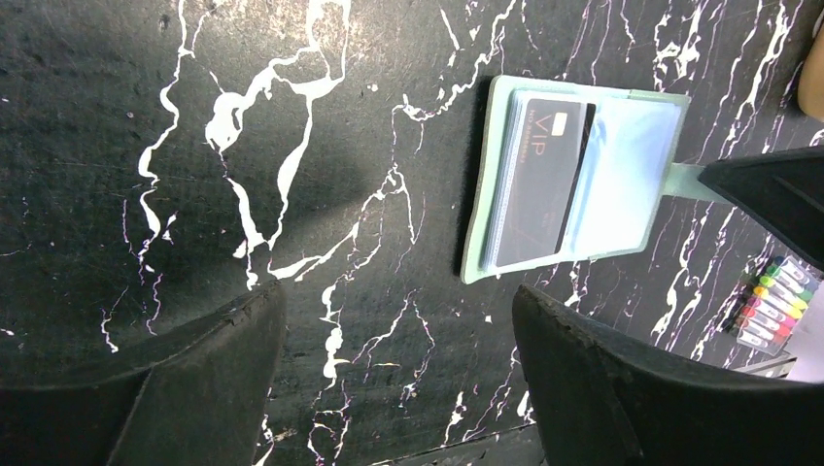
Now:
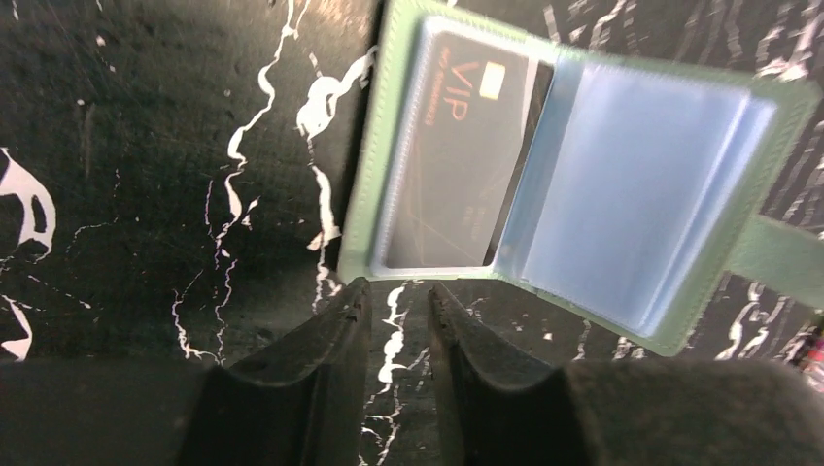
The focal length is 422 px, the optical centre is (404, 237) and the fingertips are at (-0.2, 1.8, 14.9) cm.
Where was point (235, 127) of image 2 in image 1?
[143, 147]
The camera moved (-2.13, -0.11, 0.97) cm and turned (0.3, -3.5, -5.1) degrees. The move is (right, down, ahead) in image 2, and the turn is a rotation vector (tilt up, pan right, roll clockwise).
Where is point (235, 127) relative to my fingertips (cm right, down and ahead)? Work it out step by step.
Same point in image 1: (143, 147)
Lens distortion: small
With the camera's turn undone = (143, 147) rotated by (-0.3, 3.5, 5.1) degrees = (186, 131)
Parallax in x = 186 - 235 = -49 px
Pixels from centre = 186 - 404 = -218 px
Depth = (focal length · move right - pixels from centre · move ahead) / parallax = (422 · (-2.13) - (-218) · 0.97) / (-49) = (-898.86 - (-211.46)) / (-49) = -687.4 / (-49) = 14.0 cm
Right of the camera = (x - centre x) · depth / focal length = (235 - 404) · 14.0 / 422 = -5.6 cm
Down from the camera = (y - centre y) · depth / focal length = (127 - 237) · 14.0 / 422 = -3.6 cm
Offset = (right, down, depth) - fingertips = (-5.6, -3.6, 14.0) - (-0.2, 1.8, 14.9) = (-5.4, -5.4, -0.9) cm
Between the fingers? no
